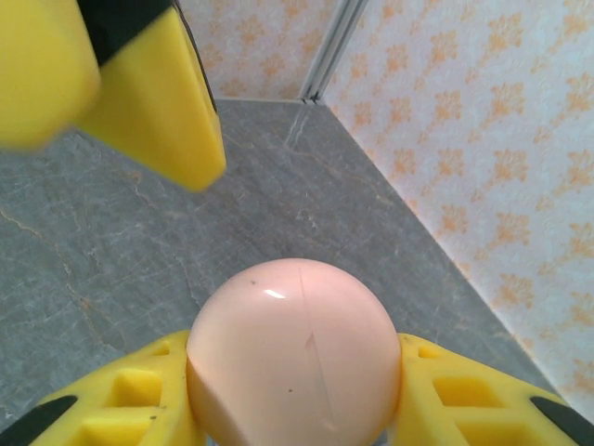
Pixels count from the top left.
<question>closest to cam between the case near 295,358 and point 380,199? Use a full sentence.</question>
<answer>Of the case near 295,358 and point 380,199, the lower depth value goes to the case near 295,358.</answer>
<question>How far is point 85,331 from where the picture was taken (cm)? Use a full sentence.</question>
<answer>Seen from the camera, point 85,331 lies at a depth of 32.3 cm.</answer>
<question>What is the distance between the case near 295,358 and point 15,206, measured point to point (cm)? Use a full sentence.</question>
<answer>The 3D distance between the case near 295,358 and point 15,206 comes to 42.4 cm.</answer>
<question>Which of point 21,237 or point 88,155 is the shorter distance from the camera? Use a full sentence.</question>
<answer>From the camera's viewpoint, the closer of point 21,237 and point 88,155 is point 21,237.</answer>
